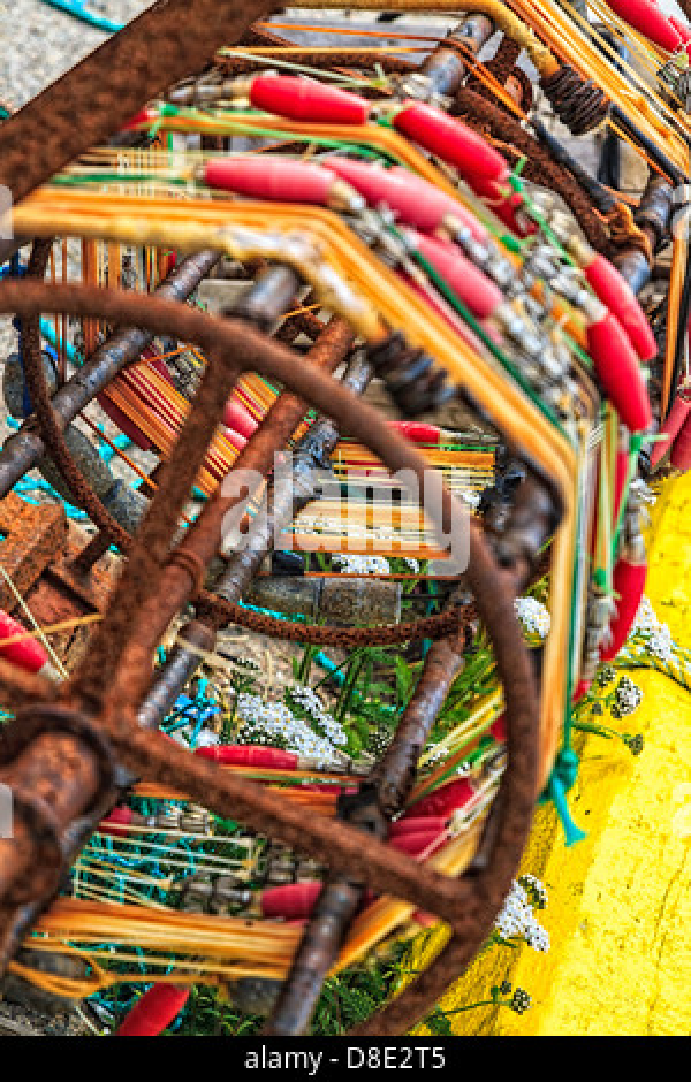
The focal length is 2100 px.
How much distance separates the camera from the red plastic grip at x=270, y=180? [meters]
The camera is 1.27 meters from the red plastic grip at x=270, y=180.
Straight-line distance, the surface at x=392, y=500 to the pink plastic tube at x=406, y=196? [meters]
Around 0.71 meters, point to point.
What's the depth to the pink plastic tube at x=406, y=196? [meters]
That's 1.26 meters.
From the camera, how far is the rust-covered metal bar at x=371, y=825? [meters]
1.37 meters or so.
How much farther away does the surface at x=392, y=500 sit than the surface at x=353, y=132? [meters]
About 0.62 meters further away.
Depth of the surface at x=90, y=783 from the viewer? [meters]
About 1.28 meters from the camera.
